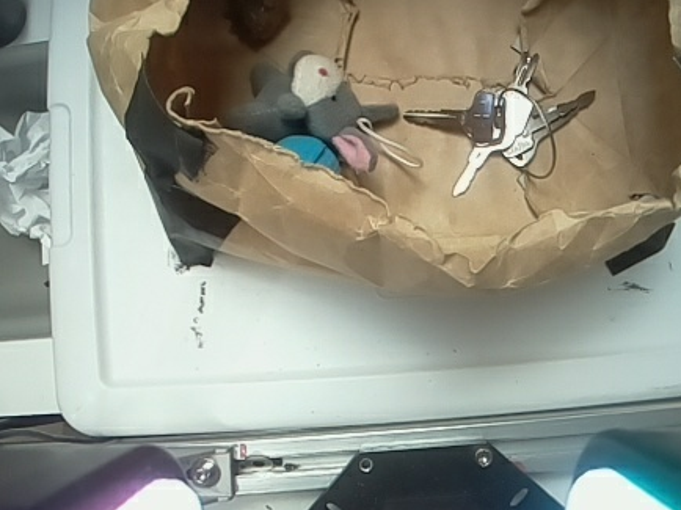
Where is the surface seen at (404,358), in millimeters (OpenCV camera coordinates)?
(34, 55, 274)

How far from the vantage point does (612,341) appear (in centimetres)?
26.7

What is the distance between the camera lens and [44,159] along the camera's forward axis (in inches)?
13.22

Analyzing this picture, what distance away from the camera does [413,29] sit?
0.984 ft

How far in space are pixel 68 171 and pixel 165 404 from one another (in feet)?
0.47

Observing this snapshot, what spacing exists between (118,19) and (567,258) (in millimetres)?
183

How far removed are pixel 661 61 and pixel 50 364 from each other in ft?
1.25

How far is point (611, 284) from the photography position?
0.27 metres

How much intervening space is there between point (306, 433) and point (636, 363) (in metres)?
0.18

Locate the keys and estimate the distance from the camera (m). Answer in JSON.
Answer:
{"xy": [495, 124], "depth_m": 0.283}

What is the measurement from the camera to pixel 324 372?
0.28m

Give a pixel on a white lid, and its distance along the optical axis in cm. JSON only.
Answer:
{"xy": [405, 352], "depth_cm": 27.4}

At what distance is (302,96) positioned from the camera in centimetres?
25.0

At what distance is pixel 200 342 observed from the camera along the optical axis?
28.3 cm

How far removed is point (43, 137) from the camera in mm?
338

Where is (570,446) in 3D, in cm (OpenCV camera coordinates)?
(12.2, 10.1, 26.1)
